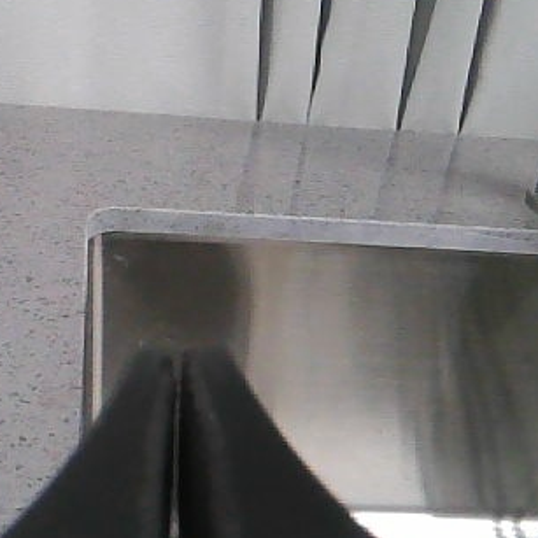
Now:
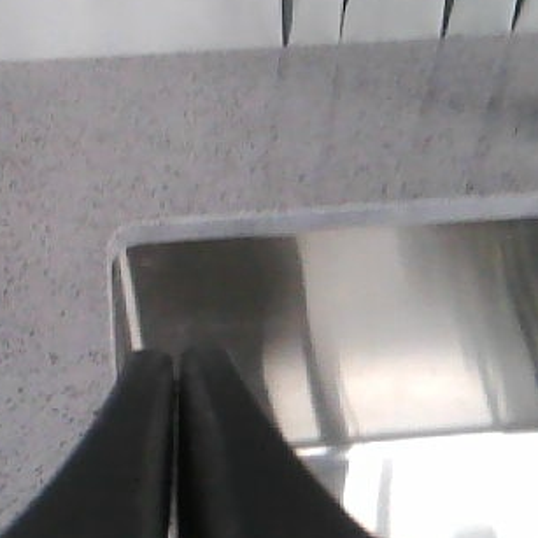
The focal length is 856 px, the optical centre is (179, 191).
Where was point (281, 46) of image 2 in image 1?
[254, 120]
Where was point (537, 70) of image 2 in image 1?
[480, 158]
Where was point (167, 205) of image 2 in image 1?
[144, 200]
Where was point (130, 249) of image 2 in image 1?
[105, 235]
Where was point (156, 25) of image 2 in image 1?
[145, 87]
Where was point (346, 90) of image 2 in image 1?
[311, 151]
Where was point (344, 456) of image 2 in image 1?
hidden
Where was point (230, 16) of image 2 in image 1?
[212, 86]
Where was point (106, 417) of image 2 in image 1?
on the gripper
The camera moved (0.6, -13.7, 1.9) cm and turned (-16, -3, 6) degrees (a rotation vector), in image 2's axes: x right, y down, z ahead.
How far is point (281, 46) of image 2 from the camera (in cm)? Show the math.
In image 1: (254, 120)
Lens distortion: small
With the camera's turn undone = (254, 120) rotated by (16, 3, -6) degrees = (285, -145)
Disparity in y = -145 − 46 = -191 px
Pixels from centre = -145 − 191 = -336 px
Depth = (focal length × move down − pixels from centre × move ahead) ÷ disparity = (856 × (-13.7) − (-336) × 1.9) ÷ (-191) = (-11727.2 − (-638.4)) ÷ (-191) = -11088.8 ÷ (-191) = 58.1 cm
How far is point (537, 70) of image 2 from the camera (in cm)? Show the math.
In image 1: (480, 158)
Lens distortion: small
With the camera's turn undone = (480, 158) rotated by (16, 3, -6) degrees = (532, -131)
Disparity in y = -131 − 70 = -201 px
Pixels from centre = -131 − 191 = -322 px
Depth = (focal length × move down − pixels from centre × move ahead) ÷ disparity = (856 × (-13.7) − (-322) × 1.9) ÷ (-201) = (-11727.2 − (-611.8)) ÷ (-201) = -11115.4 ÷ (-201) = 55.3 cm
